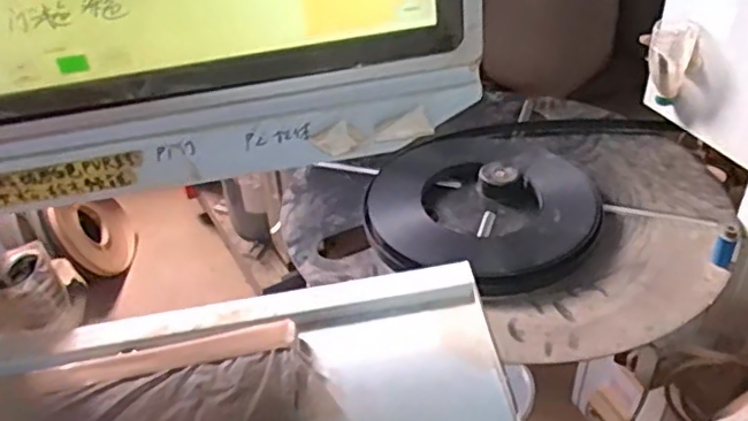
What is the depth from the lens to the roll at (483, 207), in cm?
107.7
